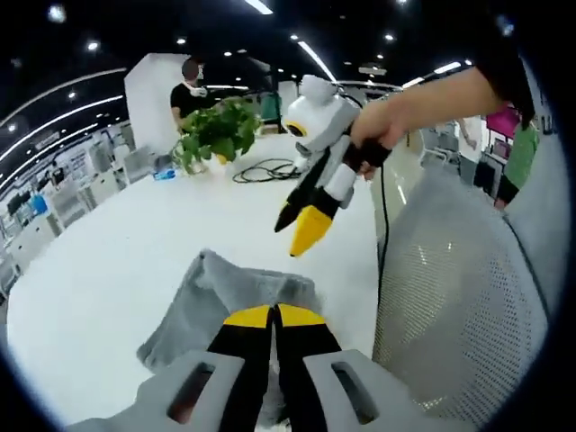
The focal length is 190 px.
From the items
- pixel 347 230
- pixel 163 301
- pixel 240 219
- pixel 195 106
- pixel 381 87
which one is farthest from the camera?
pixel 381 87

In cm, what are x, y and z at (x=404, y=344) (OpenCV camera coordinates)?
(13.9, 14.1, 14.6)

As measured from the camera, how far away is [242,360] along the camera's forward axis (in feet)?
0.174

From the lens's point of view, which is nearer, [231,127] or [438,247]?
[438,247]

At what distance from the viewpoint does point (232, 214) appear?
451 millimetres

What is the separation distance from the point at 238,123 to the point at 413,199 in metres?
0.614

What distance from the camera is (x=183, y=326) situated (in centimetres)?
17.6

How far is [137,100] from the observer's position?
2288 mm

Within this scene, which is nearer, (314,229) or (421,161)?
(314,229)

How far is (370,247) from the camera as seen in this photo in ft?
1.045

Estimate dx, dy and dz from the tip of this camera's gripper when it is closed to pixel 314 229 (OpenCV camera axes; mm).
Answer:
(34, -40, 52)

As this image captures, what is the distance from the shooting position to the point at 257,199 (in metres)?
0.513

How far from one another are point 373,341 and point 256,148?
3.766ft

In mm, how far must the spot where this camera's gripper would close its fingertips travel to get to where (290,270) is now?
169

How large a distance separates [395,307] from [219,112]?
0.748 metres

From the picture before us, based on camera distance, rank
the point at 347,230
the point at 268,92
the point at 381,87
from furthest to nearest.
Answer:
1. the point at 381,87
2. the point at 268,92
3. the point at 347,230

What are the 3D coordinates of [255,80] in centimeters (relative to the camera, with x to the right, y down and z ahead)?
(-27.3, -145.3, 160.9)

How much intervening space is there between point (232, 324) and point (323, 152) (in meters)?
0.220

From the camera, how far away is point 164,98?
2.330 m

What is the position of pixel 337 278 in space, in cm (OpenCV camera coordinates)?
(8.5, 8.9, 26.7)

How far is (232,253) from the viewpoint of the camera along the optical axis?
13.06 inches

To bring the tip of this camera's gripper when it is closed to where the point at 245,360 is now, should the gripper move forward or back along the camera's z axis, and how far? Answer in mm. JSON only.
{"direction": "back", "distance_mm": 71}

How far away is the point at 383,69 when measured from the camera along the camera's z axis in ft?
12.048

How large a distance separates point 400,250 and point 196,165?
0.764m

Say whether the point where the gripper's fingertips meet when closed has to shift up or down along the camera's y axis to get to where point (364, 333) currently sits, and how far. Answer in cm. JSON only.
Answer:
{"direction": "down", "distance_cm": 8.8}

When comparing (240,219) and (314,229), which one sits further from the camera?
(240,219)

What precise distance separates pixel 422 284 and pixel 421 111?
20.3 centimetres
